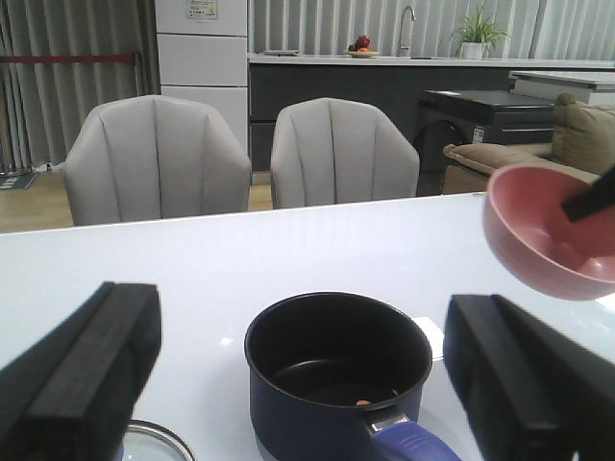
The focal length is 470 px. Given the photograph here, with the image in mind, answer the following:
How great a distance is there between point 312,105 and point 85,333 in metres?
1.439

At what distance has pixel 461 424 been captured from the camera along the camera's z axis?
1.500ft

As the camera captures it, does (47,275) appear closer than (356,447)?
No

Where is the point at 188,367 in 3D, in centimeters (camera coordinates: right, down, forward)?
(-13.1, 17.3, 51.9)

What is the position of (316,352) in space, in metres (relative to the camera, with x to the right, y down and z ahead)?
(0.009, 0.161, 0.528)

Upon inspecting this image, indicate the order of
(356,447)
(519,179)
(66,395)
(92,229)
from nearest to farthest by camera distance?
1. (66,395)
2. (356,447)
3. (519,179)
4. (92,229)

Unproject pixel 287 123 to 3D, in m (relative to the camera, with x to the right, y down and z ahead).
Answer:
(-0.061, -0.255, 1.397)

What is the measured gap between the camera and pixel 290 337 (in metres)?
0.509

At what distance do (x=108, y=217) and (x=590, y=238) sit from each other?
3.767 ft

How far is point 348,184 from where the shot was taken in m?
1.496

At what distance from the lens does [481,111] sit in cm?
209.4

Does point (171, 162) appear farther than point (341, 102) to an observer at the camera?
No

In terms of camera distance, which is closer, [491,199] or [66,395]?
[66,395]

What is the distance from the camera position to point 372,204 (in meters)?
1.052

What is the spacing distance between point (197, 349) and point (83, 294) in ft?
0.706

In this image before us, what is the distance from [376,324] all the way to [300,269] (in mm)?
275

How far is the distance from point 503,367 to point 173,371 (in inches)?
19.24

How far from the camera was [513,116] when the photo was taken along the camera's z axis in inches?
80.44

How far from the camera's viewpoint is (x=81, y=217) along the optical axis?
3.952ft

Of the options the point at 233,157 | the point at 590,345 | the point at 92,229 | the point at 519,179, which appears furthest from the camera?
the point at 233,157

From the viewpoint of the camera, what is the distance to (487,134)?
205.6 centimetres

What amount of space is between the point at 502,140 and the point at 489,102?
18.7cm

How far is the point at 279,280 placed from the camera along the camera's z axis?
28.04 inches
